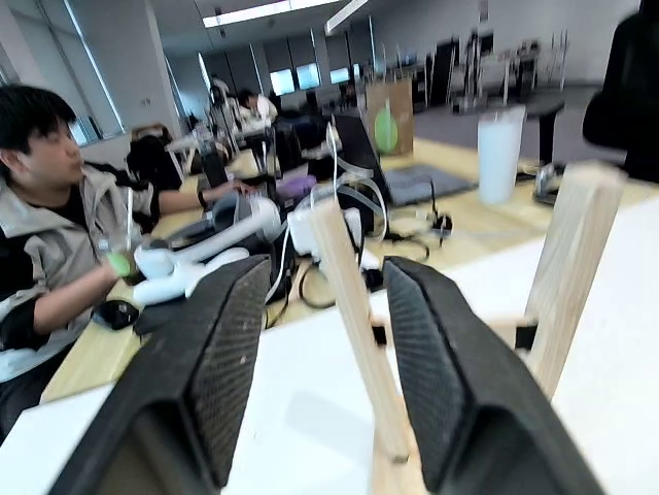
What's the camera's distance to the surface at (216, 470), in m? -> around 0.063 m
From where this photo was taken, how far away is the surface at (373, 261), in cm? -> around 57.4 cm
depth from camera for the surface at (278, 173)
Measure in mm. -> around 1096 mm
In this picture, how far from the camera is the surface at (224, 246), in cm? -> around 61.9 cm
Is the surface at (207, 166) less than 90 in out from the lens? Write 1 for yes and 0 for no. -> 1
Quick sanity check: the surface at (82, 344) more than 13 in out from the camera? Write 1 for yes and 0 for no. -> 1
